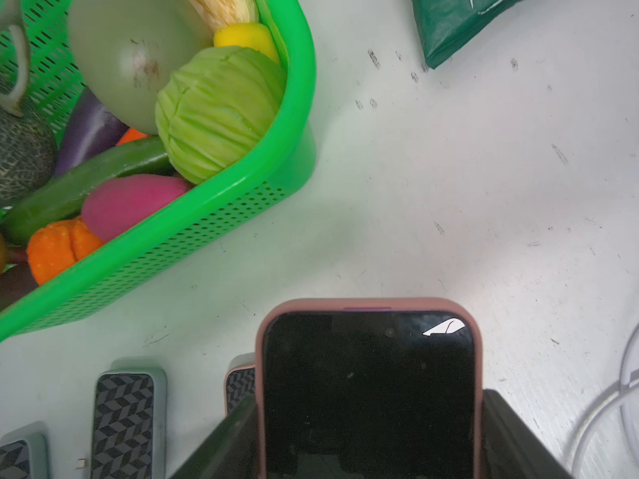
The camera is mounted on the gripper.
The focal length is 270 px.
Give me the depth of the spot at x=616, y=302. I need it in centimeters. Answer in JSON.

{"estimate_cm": 16.0}

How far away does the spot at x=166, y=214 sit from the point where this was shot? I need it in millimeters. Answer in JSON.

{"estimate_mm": 152}

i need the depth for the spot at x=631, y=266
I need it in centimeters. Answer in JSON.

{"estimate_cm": 16.0}

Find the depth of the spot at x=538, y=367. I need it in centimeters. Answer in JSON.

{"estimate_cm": 16.8}

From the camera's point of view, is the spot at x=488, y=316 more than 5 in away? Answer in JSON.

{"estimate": true}

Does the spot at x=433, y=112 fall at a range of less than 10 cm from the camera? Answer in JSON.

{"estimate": false}

